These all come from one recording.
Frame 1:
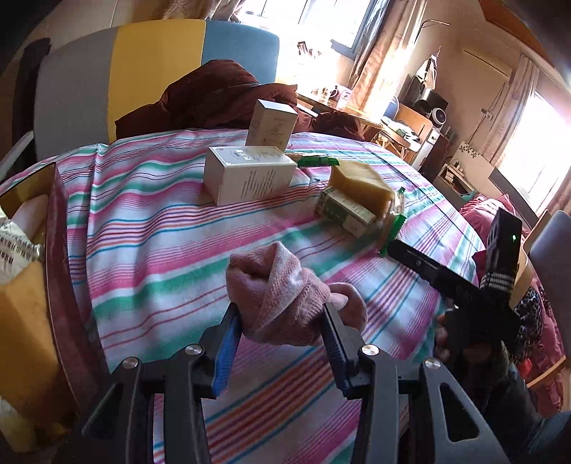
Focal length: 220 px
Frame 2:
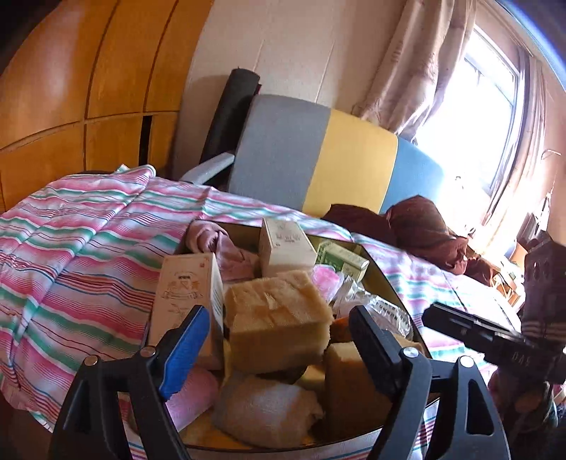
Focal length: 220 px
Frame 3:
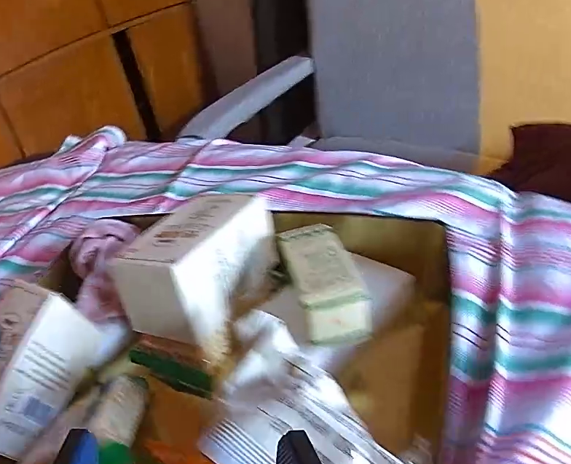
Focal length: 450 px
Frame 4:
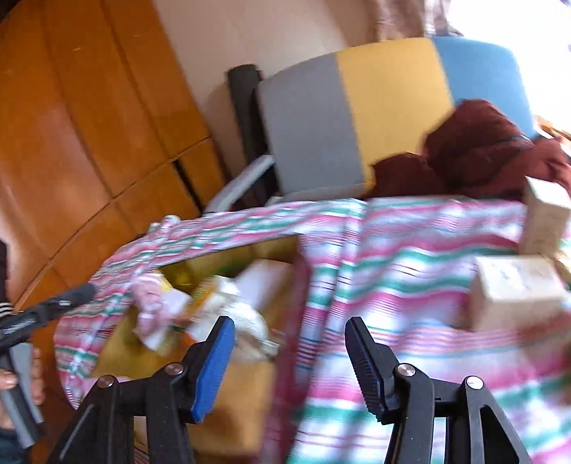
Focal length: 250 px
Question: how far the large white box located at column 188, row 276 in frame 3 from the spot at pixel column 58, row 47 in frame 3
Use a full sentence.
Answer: From the large white box located at column 188, row 276 in frame 3 to the spot at pixel column 58, row 47 in frame 3 it is 96.6 cm.

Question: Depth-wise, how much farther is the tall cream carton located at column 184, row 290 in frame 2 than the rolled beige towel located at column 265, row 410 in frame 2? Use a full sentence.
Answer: From the viewpoint, the tall cream carton located at column 184, row 290 in frame 2 is farther than the rolled beige towel located at column 265, row 410 in frame 2 by approximately 4.5 cm.

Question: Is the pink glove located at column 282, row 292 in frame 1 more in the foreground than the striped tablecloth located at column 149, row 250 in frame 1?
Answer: yes

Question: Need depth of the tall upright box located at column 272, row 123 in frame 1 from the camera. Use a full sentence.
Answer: The z-distance from the camera to the tall upright box located at column 272, row 123 in frame 1 is 26.7 cm.

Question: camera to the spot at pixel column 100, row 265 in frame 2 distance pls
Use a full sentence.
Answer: The camera sees the spot at pixel column 100, row 265 in frame 2 at a depth of 22.2 cm.

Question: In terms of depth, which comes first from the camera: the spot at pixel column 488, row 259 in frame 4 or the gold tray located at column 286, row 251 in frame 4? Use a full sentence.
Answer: In the depth comparison of the spot at pixel column 488, row 259 in frame 4 and the gold tray located at column 286, row 251 in frame 4, the closer one is the spot at pixel column 488, row 259 in frame 4.

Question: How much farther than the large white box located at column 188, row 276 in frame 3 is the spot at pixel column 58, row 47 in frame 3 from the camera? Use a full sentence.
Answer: The range offset of the spot at pixel column 58, row 47 in frame 3 beyond the large white box located at column 188, row 276 in frame 3 is 69.3 cm.

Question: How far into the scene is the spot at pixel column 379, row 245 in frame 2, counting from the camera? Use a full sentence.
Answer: Seen from the camera, the spot at pixel column 379, row 245 in frame 2 lies at a depth of 49.9 cm.

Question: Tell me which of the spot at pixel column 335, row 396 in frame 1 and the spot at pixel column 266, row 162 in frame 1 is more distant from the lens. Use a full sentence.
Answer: Of the spot at pixel column 335, row 396 in frame 1 and the spot at pixel column 266, row 162 in frame 1, the camera is farther from the spot at pixel column 266, row 162 in frame 1.

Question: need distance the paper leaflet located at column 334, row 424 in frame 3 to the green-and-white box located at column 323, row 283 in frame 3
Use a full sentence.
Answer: The vector from the paper leaflet located at column 334, row 424 in frame 3 to the green-and-white box located at column 323, row 283 in frame 3 has a length of 8.0 cm.

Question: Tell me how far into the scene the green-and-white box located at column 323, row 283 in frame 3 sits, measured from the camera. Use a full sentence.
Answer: From where the picture was taken, the green-and-white box located at column 323, row 283 in frame 3 is about 21.4 cm away.

